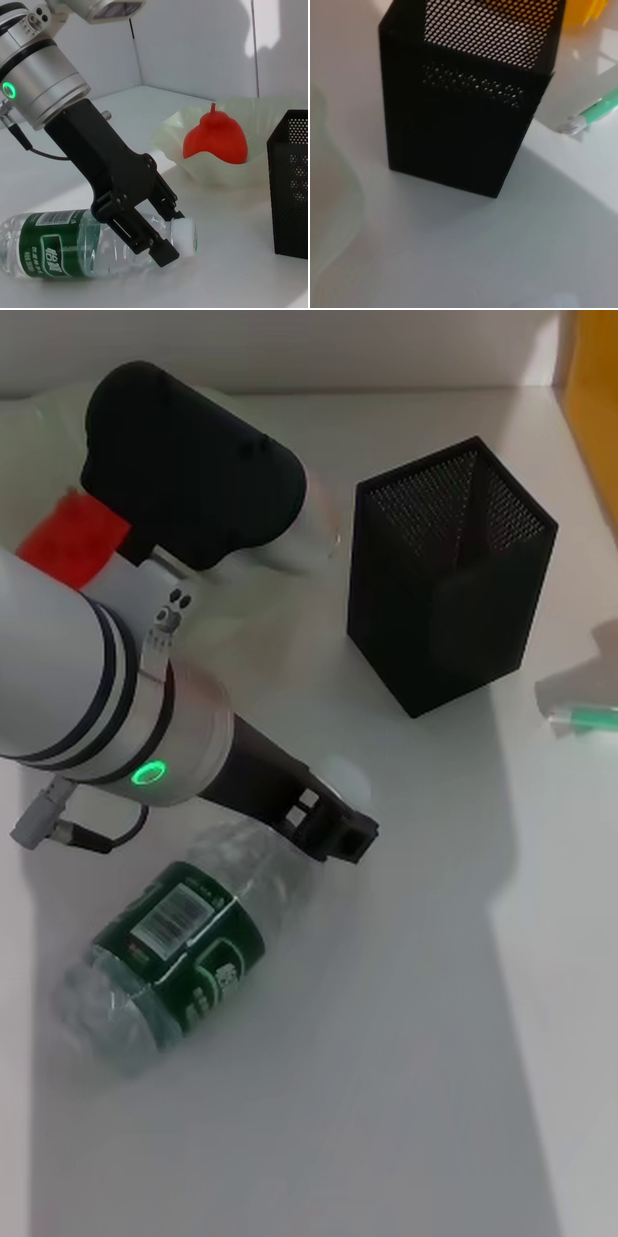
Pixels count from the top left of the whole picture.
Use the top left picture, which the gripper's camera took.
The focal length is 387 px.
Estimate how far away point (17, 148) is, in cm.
71.4
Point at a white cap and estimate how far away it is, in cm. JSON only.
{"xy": [185, 234], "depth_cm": 33.3}
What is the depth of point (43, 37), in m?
0.279
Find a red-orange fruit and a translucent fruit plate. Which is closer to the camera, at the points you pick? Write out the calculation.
Red-orange fruit: pixel (215, 137), depth ≈ 48.3 cm
Translucent fruit plate: pixel (174, 132), depth ≈ 55.1 cm
Depths: 48.3 < 55.1
Answer: red-orange fruit
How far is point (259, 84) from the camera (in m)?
0.662
